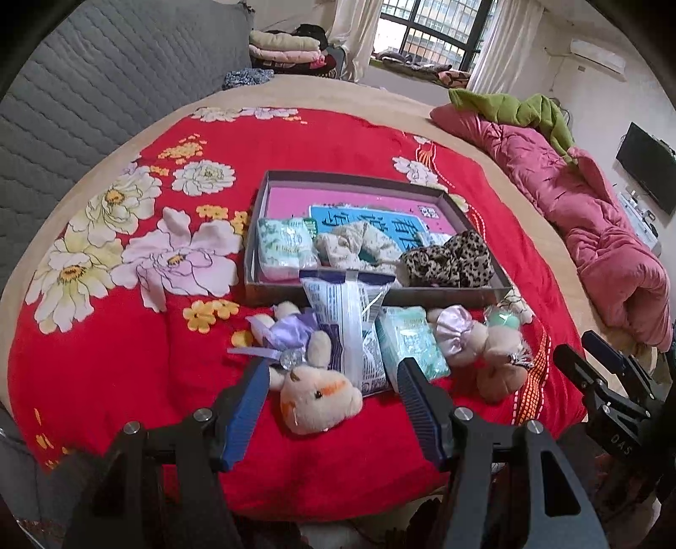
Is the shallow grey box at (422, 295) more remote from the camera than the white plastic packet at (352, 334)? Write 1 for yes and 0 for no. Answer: 1
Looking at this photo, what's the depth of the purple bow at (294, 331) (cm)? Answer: 18.6 cm
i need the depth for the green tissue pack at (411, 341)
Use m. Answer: 0.207 m
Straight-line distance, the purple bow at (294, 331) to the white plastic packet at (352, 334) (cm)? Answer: 4.2 cm
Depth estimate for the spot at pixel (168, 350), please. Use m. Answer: 0.184 m
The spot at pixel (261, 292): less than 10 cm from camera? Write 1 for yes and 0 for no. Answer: 0
